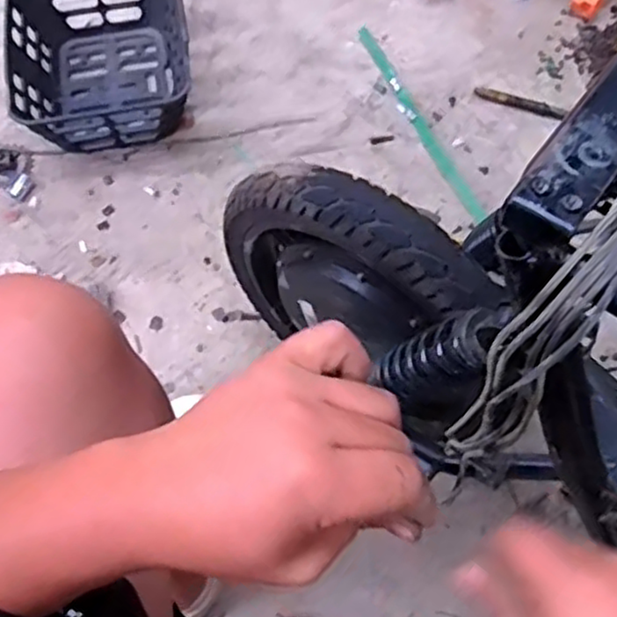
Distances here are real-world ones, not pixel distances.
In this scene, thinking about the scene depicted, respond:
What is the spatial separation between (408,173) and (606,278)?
0.876 m

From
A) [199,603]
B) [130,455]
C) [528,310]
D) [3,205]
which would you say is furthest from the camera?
[3,205]

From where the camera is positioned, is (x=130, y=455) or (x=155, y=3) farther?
(x=155, y=3)

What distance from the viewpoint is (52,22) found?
1307 millimetres

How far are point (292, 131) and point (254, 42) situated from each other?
8.98 inches

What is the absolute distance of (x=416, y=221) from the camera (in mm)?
622

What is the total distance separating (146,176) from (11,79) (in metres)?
0.243

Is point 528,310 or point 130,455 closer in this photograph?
point 130,455

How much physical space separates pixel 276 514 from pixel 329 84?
1.128m

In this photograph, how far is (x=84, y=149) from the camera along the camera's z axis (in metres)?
1.184

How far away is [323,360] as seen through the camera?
29.8 centimetres

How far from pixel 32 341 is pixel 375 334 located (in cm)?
40.3

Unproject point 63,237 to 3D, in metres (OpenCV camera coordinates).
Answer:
(-0.389, -0.110, 1.131)

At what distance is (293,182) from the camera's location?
2.196 ft

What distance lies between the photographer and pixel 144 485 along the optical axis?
281 millimetres

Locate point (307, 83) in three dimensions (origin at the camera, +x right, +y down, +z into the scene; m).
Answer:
(-0.002, -0.400, 1.283)

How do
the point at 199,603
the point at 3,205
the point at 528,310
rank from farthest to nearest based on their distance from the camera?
the point at 3,205, the point at 199,603, the point at 528,310

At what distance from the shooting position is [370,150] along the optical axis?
1.202 m

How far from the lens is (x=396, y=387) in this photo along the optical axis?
580 millimetres

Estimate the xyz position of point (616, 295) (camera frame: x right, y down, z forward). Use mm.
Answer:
(143, -5, 324)

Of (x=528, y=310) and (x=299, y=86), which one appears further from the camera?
(x=299, y=86)

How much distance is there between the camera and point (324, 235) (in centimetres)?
64.6

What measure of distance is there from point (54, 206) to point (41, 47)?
31.6 centimetres
